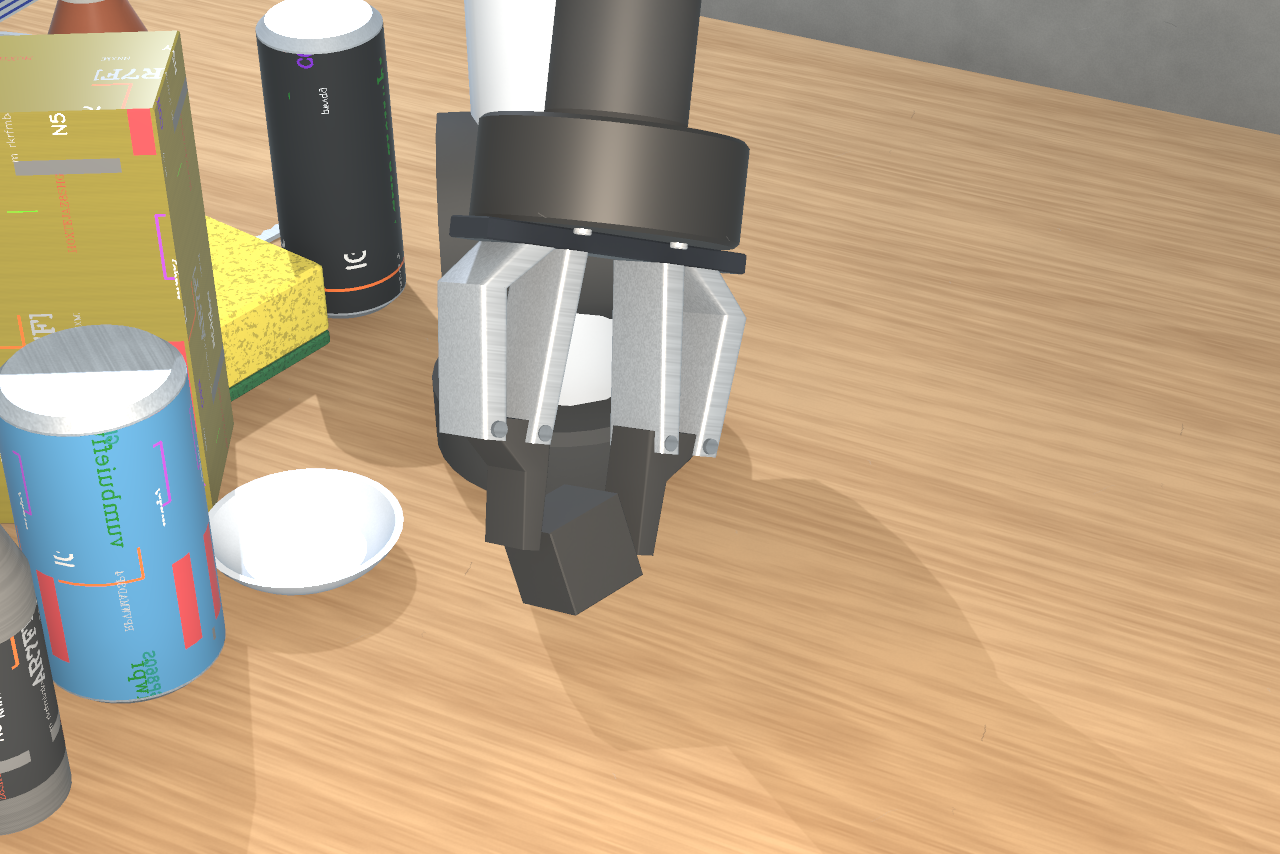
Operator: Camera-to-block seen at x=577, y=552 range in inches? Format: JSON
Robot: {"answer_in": 27.5}
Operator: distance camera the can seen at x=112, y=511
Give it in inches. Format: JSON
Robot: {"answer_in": 33.7}
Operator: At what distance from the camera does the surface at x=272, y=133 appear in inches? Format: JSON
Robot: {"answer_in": 42.5}
